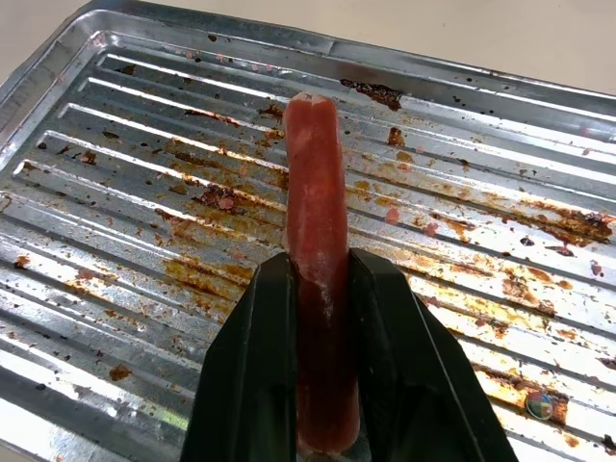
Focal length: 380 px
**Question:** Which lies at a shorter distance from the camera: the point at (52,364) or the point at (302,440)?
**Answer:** the point at (302,440)

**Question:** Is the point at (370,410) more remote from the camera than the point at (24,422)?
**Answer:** no

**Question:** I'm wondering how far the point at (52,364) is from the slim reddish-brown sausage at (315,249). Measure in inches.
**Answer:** about 3.2 inches

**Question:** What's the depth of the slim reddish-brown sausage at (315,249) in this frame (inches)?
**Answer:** about 3.6 inches

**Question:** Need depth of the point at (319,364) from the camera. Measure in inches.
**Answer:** about 3.3 inches

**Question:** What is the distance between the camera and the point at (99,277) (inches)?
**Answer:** about 4.4 inches

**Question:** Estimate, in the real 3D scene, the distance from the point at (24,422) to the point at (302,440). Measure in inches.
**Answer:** about 2.9 inches

